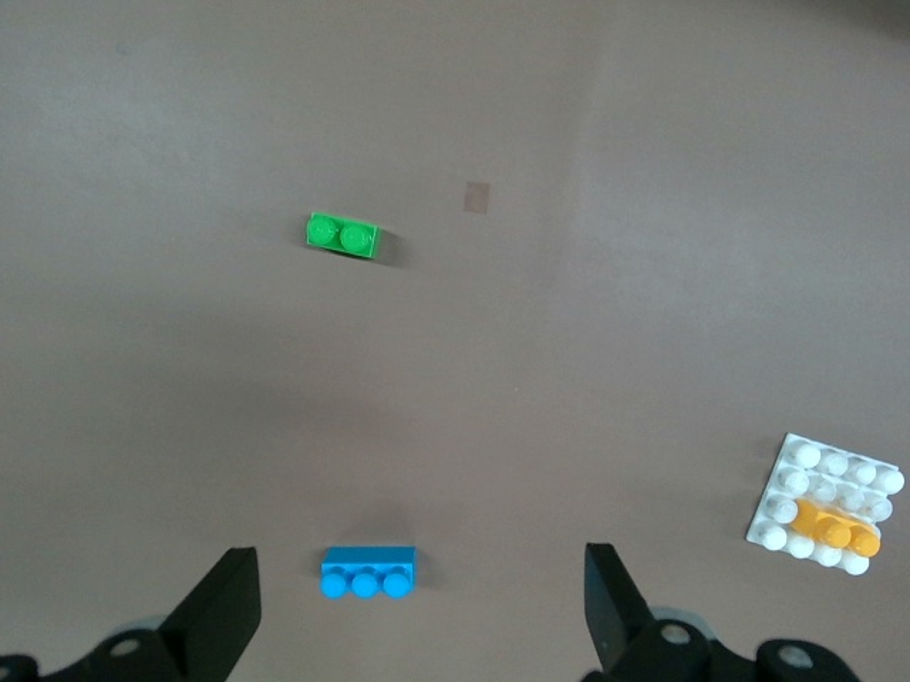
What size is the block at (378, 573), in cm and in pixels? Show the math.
Physical size ≈ 9.7 cm
Opposite edges: (322, 573), (415, 573)
Apparent size = 415 − 322 = 93 px
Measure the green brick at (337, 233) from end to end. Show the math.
Physical size ≈ 6.8 cm
Opposite edges: (307, 226), (379, 243)
Apparent size = √((379 − 307)² + (243 − 226)²) = 74 px
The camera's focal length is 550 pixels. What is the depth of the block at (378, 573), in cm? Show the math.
Distance from the camera = focal length × physical size ÷ apparent size = 550 × 9.7 ÷ 93 = 57.4 cm
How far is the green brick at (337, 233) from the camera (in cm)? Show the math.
Distance from the camera = focal length × physical size ÷ apparent size = 550 × 6.8 ÷ 74 = 50.5 cm
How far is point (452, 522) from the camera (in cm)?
60.0
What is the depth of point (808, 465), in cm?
57.9
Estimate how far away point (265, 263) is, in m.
0.561
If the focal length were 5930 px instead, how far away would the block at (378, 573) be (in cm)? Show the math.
Distance from the camera = focal length × physical size ÷ apparent size = 5930 × 9.7 ÷ 93 = 618.5 cm
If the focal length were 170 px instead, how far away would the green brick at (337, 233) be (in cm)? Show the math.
Distance from the camera = focal length × physical size ÷ apparent size = 170 × 6.8 ÷ 74 = 15.6 cm
